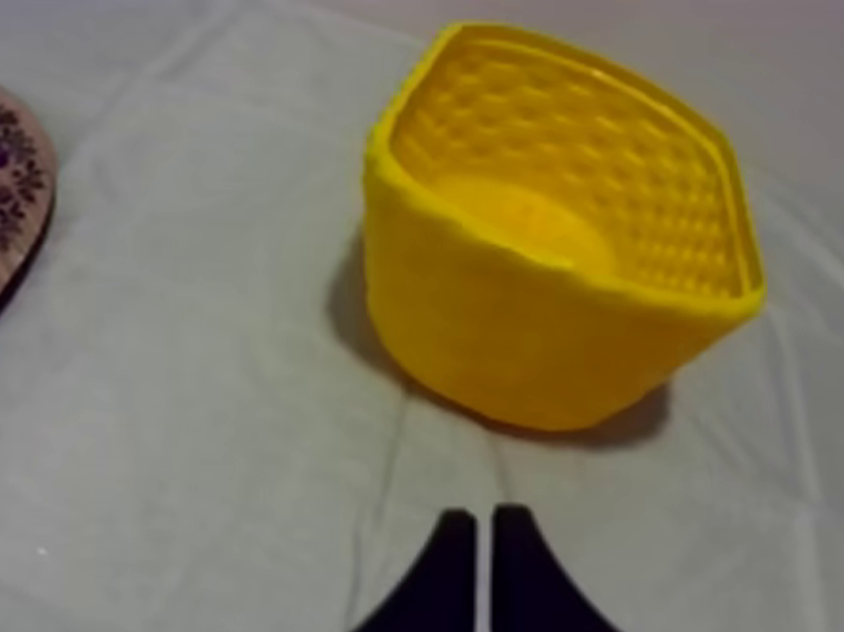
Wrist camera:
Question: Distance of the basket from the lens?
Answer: The camera sees the basket at a depth of 10.7 inches.

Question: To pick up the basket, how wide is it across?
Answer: The basket has a width of 6.2 inches.

